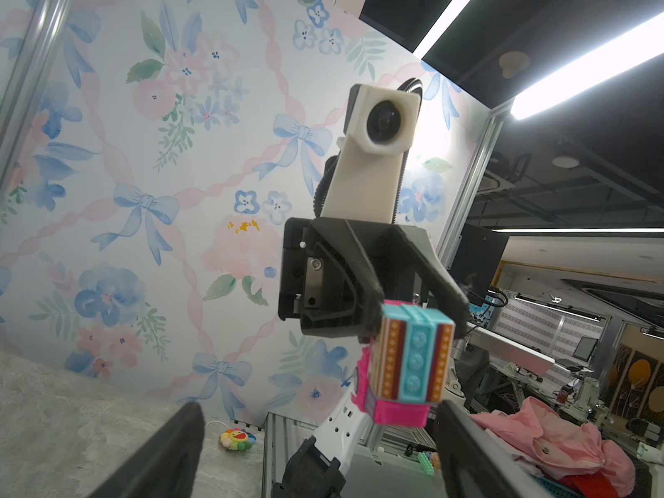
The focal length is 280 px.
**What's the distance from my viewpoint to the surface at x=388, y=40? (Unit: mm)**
706 mm

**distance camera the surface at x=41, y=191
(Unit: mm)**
587 mm

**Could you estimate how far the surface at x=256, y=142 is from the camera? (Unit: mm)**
662 mm

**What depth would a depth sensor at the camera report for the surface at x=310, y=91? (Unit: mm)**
677 mm

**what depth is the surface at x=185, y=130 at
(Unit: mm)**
632 mm

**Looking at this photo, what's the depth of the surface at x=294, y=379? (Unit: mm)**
720 mm

